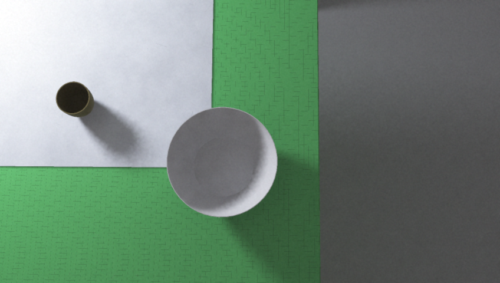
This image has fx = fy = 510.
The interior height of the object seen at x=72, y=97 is 0.05 metres.
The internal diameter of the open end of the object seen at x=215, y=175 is 0.17 metres.
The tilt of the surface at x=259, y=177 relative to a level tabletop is 50 deg.
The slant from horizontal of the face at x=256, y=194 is 61 deg.
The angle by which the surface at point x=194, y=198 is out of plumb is 32 deg.
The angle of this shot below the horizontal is 80 deg.
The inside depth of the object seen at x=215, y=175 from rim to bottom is 0.07 metres.
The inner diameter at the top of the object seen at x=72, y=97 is 0.05 metres.
